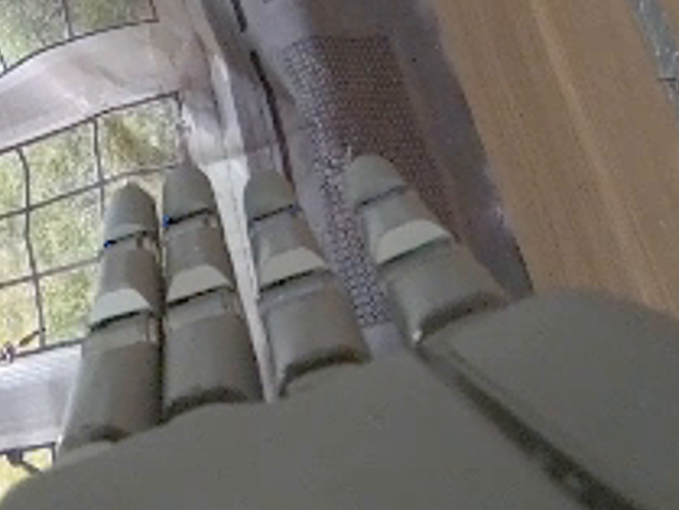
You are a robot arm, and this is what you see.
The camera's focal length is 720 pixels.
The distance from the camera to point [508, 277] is 58.8 cm.
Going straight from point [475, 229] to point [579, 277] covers 10.9 cm.
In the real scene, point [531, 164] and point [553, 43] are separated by 10.0 cm, point to point.
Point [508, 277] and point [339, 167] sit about 14.0 cm from each other.
